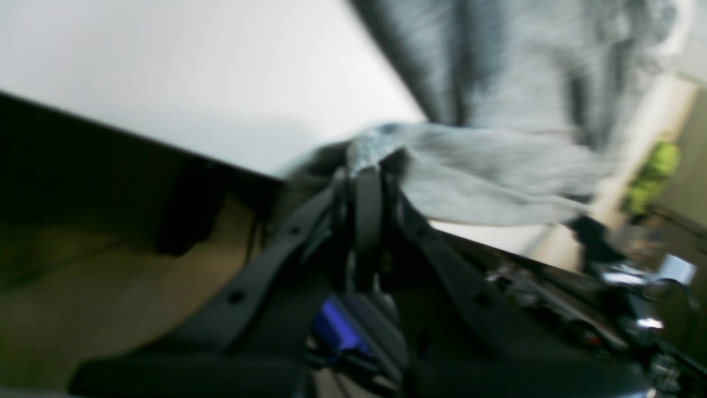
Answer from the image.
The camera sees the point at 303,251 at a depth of 3 inches.
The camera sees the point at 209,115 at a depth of 4 inches.
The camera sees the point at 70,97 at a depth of 3 inches.
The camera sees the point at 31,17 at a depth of 3 inches.
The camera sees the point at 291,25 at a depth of 4 inches.
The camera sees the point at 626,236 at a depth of 57 inches.
